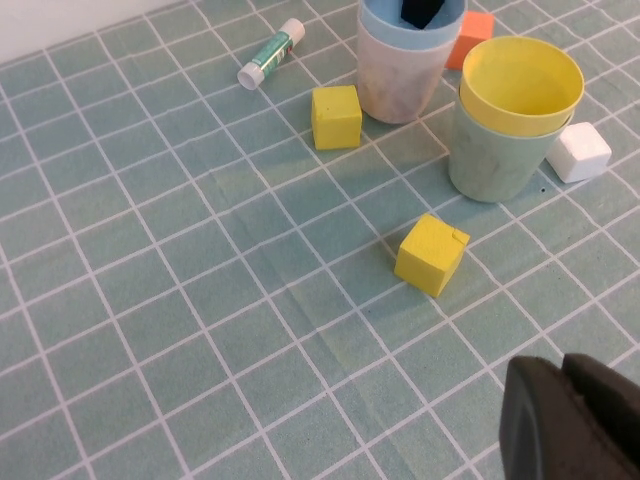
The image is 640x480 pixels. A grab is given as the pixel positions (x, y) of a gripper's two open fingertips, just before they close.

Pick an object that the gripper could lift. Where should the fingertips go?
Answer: [[256, 41], [301, 70]]

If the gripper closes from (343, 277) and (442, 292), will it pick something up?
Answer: No

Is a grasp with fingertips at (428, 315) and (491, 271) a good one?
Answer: No

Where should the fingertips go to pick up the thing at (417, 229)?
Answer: [[393, 242], [465, 284]]

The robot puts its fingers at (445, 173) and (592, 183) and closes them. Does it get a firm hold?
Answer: No

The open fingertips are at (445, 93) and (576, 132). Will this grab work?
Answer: Yes

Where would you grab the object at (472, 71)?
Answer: [[446, 90], [577, 129]]

